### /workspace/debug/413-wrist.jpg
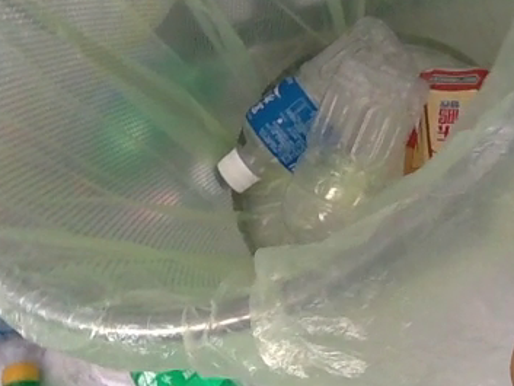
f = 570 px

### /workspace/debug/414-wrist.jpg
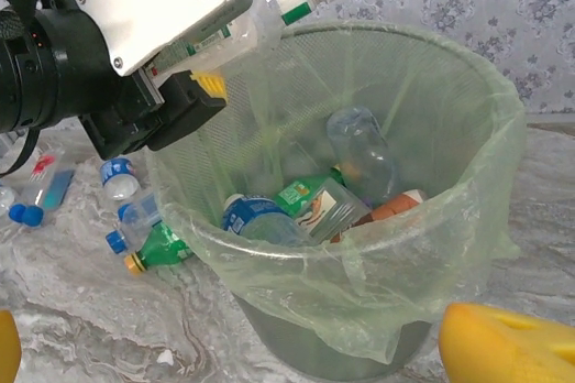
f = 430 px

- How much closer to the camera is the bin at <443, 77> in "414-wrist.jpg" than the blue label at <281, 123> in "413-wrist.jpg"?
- 6.7 cm.
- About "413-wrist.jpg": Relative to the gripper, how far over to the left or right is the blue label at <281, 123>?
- Right by 4.0 cm.
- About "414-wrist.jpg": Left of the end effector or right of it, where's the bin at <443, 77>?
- Right.
